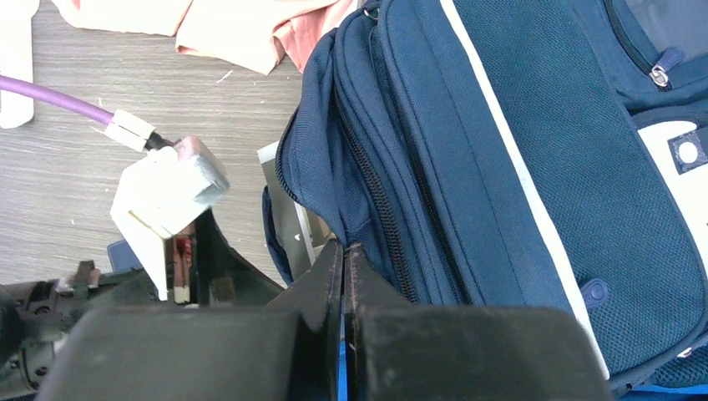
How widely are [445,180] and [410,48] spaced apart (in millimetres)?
65

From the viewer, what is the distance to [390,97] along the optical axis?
0.533 feet

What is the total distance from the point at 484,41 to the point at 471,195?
98mm

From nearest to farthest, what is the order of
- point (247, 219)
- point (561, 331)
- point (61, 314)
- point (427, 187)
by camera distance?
point (561, 331)
point (427, 187)
point (61, 314)
point (247, 219)

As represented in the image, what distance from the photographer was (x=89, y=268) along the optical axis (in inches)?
7.81

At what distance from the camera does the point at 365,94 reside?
0.16 metres

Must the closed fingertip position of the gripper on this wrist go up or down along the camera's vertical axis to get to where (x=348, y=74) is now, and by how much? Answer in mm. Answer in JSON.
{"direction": "up", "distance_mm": 75}

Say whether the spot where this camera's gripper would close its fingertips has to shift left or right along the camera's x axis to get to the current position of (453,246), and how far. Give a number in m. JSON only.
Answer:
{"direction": "right", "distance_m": 0.046}

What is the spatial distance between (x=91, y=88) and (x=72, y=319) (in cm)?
43.4

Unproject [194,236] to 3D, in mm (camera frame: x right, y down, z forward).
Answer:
(-94, 19, 217)

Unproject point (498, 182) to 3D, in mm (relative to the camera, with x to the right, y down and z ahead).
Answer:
(67, -10, 164)

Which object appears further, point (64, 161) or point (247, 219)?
point (64, 161)

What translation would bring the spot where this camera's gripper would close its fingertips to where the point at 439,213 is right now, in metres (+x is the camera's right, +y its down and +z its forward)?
(0.041, -0.015, 0.002)

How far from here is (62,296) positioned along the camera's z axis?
183 mm

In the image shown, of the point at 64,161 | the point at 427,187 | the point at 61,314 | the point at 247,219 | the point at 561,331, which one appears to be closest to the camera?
the point at 561,331

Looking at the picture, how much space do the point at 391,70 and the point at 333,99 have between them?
0.03 metres

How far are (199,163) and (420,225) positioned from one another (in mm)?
104

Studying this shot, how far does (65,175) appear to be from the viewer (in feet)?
1.61

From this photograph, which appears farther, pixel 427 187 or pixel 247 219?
pixel 247 219

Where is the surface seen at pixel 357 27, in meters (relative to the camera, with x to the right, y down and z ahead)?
(0.004, -0.085, 0.172)

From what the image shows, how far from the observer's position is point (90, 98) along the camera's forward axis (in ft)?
1.59

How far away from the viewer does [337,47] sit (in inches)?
6.48

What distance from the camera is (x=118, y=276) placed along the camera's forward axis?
0.648 feet

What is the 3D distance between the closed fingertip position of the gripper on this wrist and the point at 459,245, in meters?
0.05

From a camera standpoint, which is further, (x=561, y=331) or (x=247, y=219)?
(x=247, y=219)

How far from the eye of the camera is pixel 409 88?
0.522ft

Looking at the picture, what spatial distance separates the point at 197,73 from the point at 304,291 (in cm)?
44.7
